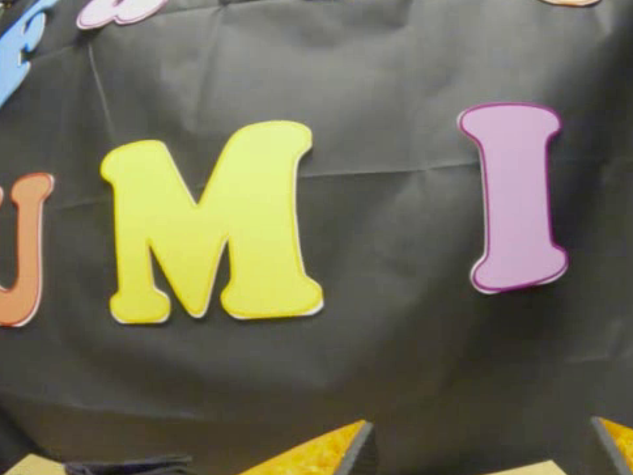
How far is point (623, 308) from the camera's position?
0.562 m

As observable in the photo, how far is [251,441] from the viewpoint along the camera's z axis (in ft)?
2.101

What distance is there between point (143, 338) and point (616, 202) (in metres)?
0.826

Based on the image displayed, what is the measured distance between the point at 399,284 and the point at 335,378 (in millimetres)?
191

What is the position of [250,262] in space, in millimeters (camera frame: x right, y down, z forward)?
(-100, 40, 630)

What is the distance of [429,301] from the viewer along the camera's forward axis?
59.1 cm

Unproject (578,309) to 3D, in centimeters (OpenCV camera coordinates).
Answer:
(41.4, 13.4, 57.4)

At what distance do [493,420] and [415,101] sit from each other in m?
0.610

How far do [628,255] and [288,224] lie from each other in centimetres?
55.9

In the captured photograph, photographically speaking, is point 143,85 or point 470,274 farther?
point 143,85

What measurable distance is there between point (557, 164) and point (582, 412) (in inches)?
19.54

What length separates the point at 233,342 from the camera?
0.630 m

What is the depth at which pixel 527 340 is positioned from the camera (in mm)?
585

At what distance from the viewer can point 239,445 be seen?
64.1cm

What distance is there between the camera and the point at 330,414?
24.53 inches

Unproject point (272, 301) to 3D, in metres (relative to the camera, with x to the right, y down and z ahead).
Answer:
(-0.068, 0.104, 0.623)

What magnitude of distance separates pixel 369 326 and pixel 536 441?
38.2 centimetres

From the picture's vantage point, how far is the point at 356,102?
64.7 cm

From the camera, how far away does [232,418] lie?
0.637 m

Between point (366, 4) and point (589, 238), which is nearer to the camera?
point (589, 238)
